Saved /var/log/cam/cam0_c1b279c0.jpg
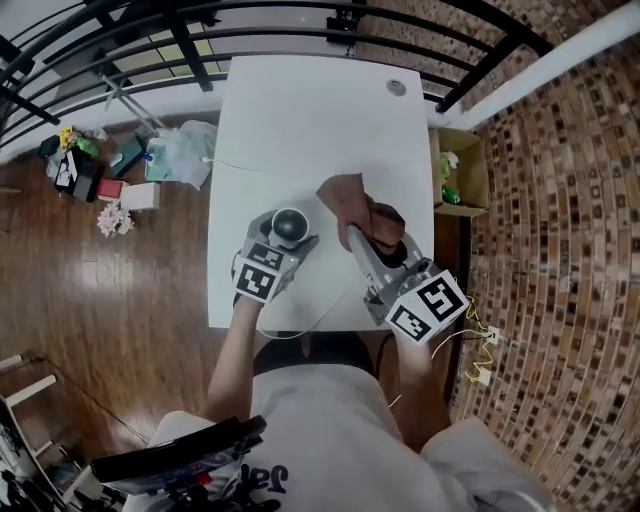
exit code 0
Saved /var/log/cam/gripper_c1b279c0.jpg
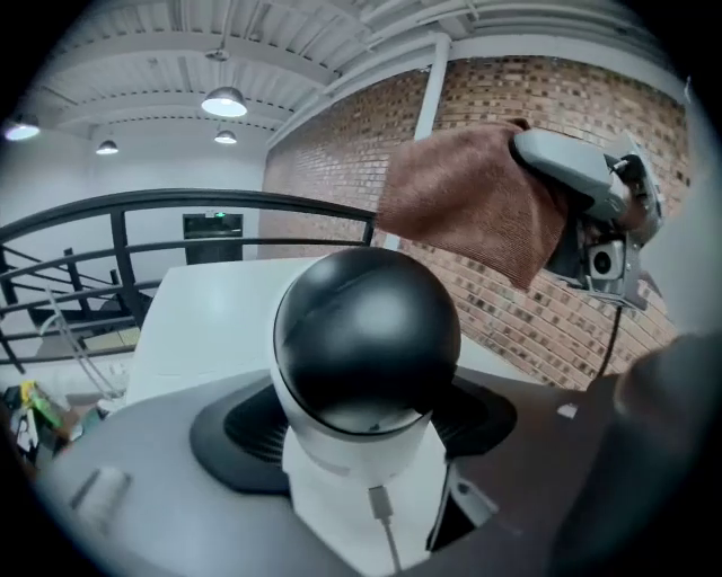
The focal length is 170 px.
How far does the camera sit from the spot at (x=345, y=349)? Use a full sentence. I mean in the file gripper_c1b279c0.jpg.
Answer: The distance from the camera to the spot at (x=345, y=349) is 0.2ft.
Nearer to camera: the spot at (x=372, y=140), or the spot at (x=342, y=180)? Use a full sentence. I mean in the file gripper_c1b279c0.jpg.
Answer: Comparing the spot at (x=372, y=140) with the spot at (x=342, y=180), the nearer to the camera is the spot at (x=372, y=140).
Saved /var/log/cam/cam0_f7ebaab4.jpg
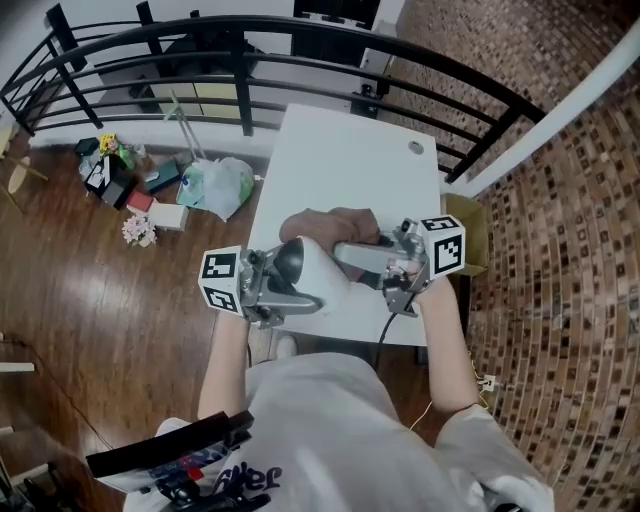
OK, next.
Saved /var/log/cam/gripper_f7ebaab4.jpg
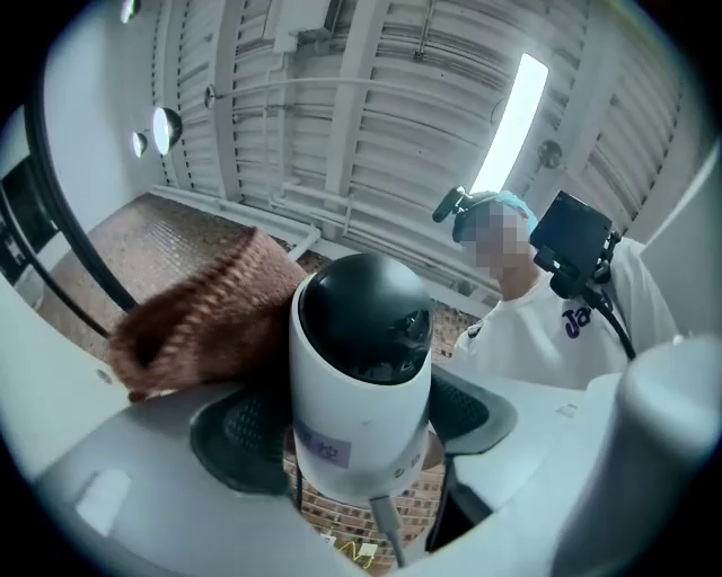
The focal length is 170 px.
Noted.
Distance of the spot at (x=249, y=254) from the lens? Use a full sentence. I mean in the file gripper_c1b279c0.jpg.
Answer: Seen from the camera, the spot at (x=249, y=254) lies at a depth of 17.2ft.
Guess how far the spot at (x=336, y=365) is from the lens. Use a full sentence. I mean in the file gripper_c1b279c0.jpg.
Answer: From where the picture was taken, the spot at (x=336, y=365) is about 0.2ft away.
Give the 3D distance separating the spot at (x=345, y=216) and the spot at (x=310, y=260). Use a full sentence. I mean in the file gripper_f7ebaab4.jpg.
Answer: The direct distance between the spot at (x=345, y=216) and the spot at (x=310, y=260) works out to 1.8ft.
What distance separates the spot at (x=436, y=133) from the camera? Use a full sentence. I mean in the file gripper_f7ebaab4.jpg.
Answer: As far as I can tell, the spot at (x=436, y=133) is 3.8ft from the camera.
